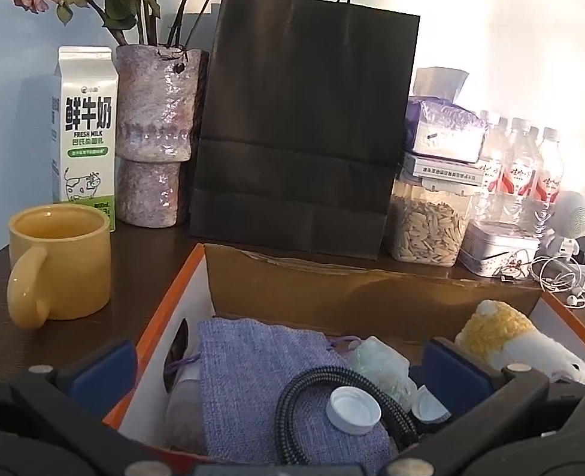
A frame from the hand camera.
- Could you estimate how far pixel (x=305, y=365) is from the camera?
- 261 millimeters.
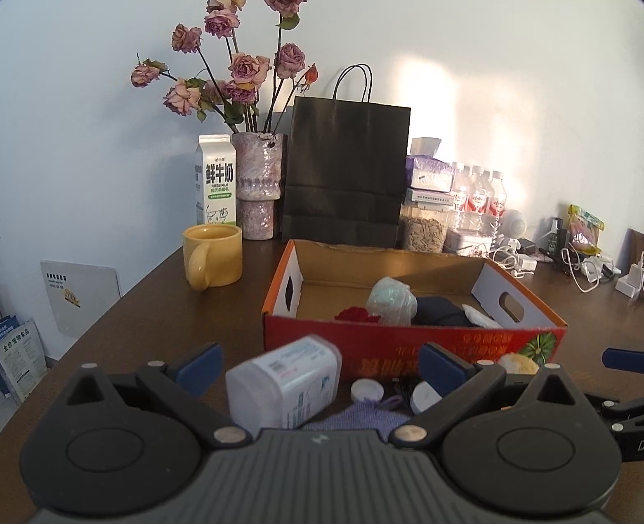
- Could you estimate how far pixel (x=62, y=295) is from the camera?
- 842 millimeters.
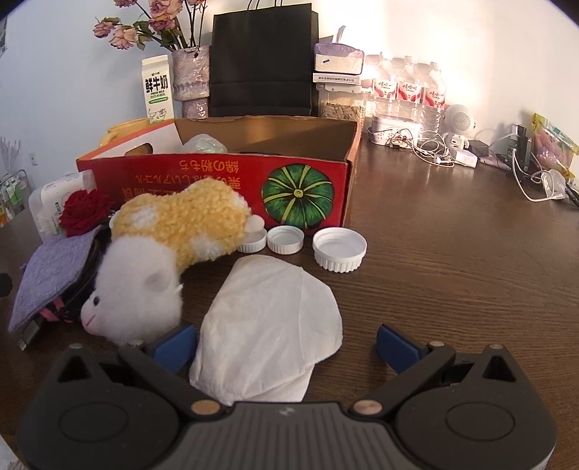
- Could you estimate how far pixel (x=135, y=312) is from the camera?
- 115 millimeters.
